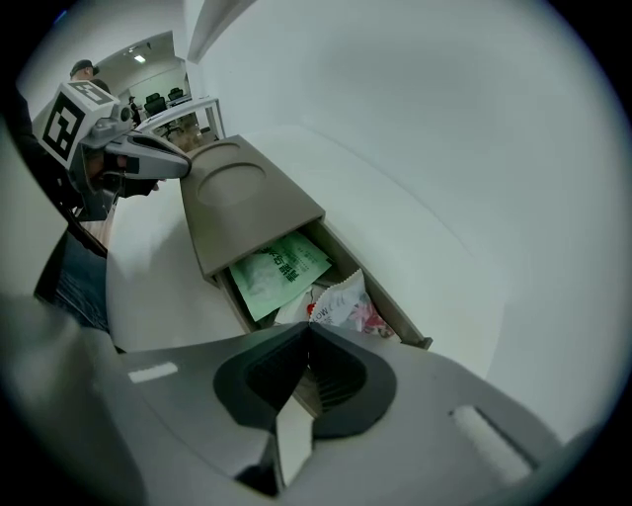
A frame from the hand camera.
> camera to the spot at (281, 262) longer than camera to the spot at (374, 295)?
yes
> Now determine: the spot at (367, 154) or the spot at (182, 285), which is farther from the camera?
It would be the spot at (367, 154).
> How far is the spot at (251, 228) from where the picture was taken? No need to be exact.
Its depth is about 0.12 m.
> Need the camera-distance difference: the spot at (362, 210) minus the spot at (276, 296). No need to be exact.
I'd say 0.12 m.
> What's the spatial distance between the spot at (362, 210) and the spot at (281, 262)? No need to be exact.
approx 0.17 m
> Measure the spot at (374, 295) to the spot at (367, 154), straight line. No need to be exact.
Around 0.35 m, point to point.
